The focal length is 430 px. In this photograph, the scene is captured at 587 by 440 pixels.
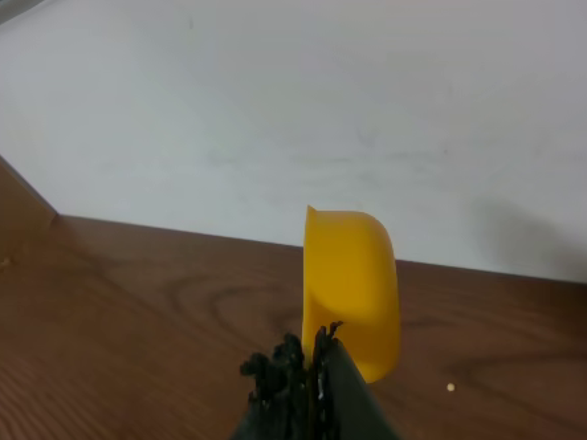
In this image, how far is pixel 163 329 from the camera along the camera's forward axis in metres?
0.547

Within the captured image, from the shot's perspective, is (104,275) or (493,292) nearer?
(493,292)

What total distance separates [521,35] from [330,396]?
269 mm

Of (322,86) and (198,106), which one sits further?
(198,106)

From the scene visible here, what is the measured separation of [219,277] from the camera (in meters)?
0.576

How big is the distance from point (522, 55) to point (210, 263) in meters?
0.461

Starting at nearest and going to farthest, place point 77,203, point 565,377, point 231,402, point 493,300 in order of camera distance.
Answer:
point 565,377, point 493,300, point 231,402, point 77,203

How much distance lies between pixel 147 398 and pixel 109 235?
1.317 ft

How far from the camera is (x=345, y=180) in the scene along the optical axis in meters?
0.421

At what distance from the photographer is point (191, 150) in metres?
0.511

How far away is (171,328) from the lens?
21.40 inches

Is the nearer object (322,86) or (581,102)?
(581,102)

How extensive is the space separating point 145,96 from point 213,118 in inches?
3.66

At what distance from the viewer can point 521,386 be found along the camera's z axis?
0.332 metres

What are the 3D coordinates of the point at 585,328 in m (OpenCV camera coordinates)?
(0.237, 0.088, 0.344)

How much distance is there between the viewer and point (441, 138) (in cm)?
33.6

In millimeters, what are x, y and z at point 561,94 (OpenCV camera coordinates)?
(171, -80, 272)

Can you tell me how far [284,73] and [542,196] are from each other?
22.9 cm

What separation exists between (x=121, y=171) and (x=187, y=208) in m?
0.122

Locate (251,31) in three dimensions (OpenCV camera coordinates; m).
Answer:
(-0.034, -0.152, 0.346)

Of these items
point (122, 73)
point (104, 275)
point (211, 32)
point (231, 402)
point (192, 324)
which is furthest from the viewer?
point (104, 275)

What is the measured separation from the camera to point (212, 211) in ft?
1.956

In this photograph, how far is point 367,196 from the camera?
1.384ft
